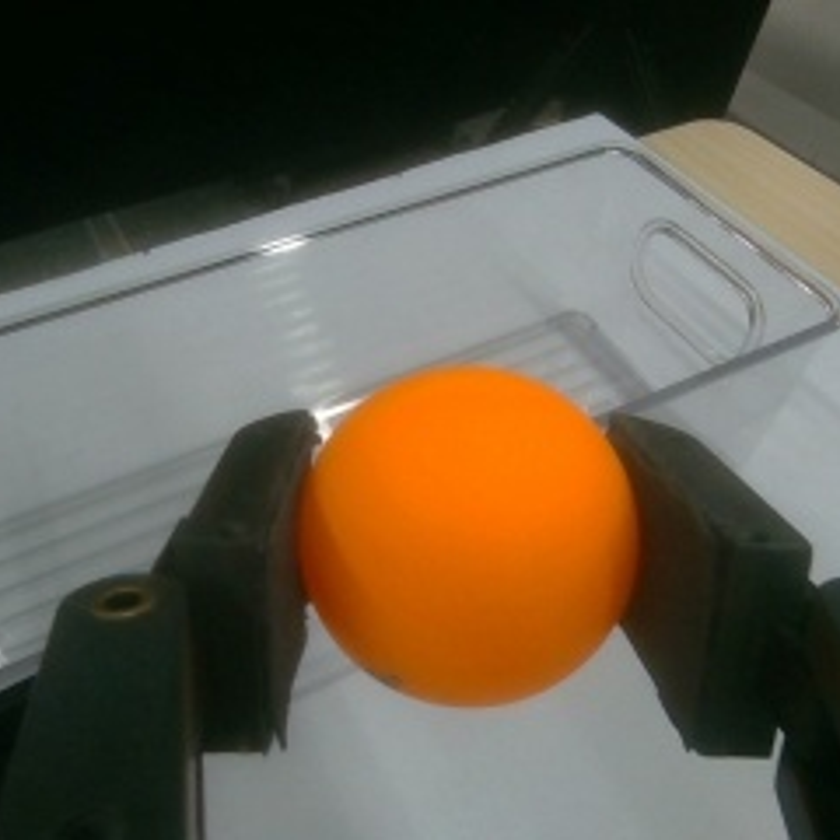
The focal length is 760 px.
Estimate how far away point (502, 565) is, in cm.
7.4
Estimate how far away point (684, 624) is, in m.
0.075
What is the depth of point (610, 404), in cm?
27.5
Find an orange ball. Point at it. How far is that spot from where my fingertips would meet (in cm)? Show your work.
Where the fingertips would meet: at (447, 464), depth ~ 11.2 cm
Orange ball: at (467, 502), depth ~ 7.4 cm
Forward = object depth - fingertip depth = 7.4 - 11.2 = -3.8 cm
Right of the fingertips ~ -0.1 cm
Down from the fingertips ~ 0.2 cm
Distance = sqrt(forward**2 + right**2 + down**2) = sqrt((-3.8)**2 + (-0.1)**2 + 0.2**2) = 3.8 cm
